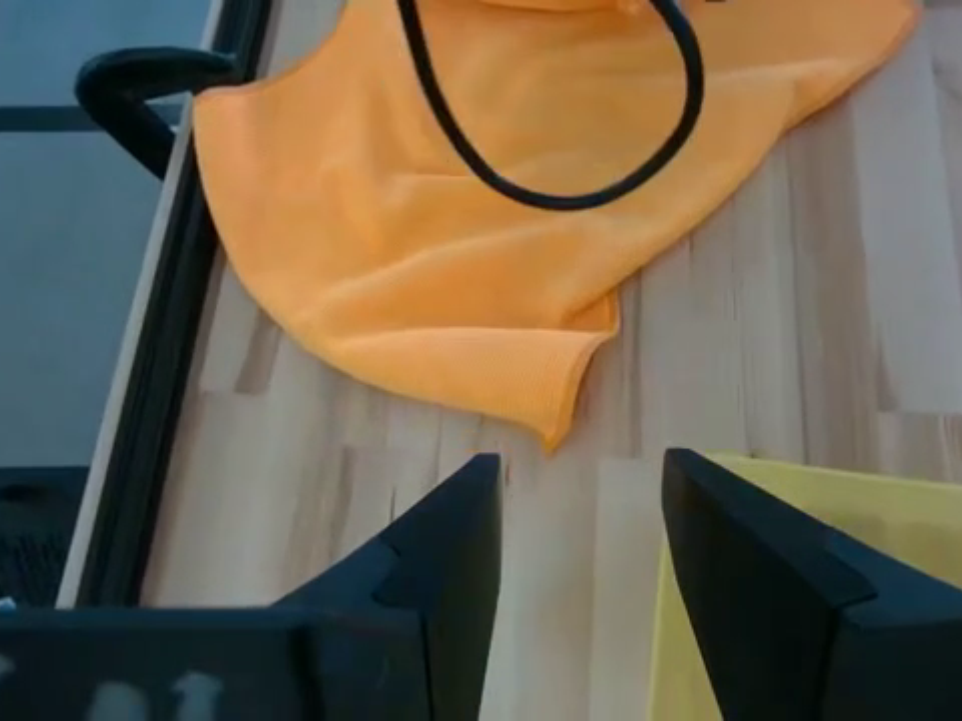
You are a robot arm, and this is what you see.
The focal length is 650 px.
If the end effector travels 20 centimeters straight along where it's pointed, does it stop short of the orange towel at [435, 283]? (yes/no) yes
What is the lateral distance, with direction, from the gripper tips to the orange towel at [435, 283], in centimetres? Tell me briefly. Roughly 5.4 centimeters left.
